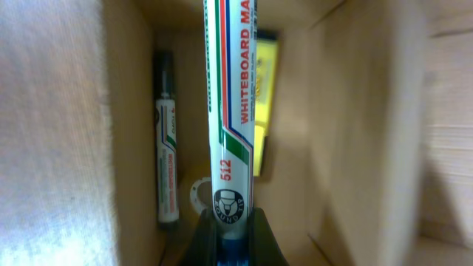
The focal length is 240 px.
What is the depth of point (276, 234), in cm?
22.5
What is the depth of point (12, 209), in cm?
20.3
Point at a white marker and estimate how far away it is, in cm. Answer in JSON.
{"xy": [229, 14], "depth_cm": 6.5}
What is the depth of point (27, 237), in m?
0.206
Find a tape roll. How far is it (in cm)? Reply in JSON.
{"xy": [194, 188], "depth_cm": 19.9}
